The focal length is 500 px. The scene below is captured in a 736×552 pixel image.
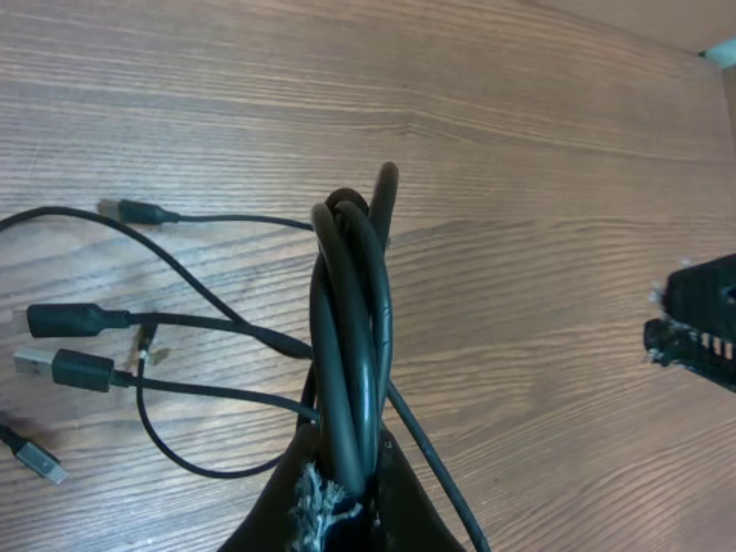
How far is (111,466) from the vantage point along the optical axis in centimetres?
30.4

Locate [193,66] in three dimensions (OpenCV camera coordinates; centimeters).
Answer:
(-12.8, -15.4, 36.1)

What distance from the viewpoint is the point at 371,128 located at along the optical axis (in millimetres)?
439

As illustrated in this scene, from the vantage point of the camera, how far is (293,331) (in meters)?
0.38

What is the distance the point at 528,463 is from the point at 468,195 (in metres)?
0.27

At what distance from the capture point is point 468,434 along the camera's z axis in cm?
45.6

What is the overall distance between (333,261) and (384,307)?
0.039 feet

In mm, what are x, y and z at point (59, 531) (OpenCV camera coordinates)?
(-182, 151, 286)

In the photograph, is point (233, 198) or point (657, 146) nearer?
point (233, 198)

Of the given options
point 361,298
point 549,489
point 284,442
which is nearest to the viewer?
point 361,298

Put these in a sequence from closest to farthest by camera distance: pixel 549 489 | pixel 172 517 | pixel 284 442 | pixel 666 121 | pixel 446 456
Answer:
pixel 172 517 → pixel 284 442 → pixel 446 456 → pixel 549 489 → pixel 666 121

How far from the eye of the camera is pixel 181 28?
35.9 cm

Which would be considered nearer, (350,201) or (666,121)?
(350,201)

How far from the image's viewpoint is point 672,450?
0.62 meters

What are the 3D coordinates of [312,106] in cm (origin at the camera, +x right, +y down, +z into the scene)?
(-4.6, -14.0, 40.9)

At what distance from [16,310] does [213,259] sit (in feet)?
0.40

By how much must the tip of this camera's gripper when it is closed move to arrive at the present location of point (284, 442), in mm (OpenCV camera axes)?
(-58, 88, 269)

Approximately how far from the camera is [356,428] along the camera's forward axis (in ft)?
0.26

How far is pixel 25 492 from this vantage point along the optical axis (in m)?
0.28

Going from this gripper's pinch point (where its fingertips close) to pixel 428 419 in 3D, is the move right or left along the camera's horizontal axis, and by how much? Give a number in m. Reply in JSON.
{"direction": "right", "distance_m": 0.056}

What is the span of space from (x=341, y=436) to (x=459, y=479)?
40.9 cm

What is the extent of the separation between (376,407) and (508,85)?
535mm

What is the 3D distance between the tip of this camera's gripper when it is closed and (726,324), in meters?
0.13

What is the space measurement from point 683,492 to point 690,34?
63.1 centimetres

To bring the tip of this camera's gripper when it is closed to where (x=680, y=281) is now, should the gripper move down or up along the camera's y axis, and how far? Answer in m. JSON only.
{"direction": "up", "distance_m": 0.032}

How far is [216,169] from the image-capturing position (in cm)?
36.1

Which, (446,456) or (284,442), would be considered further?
(446,456)
